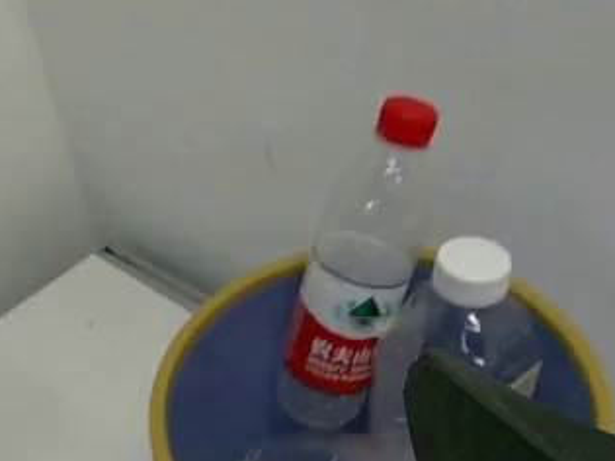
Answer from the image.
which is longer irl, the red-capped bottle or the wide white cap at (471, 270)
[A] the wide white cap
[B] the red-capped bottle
B

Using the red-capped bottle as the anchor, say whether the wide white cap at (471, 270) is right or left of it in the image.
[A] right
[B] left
A

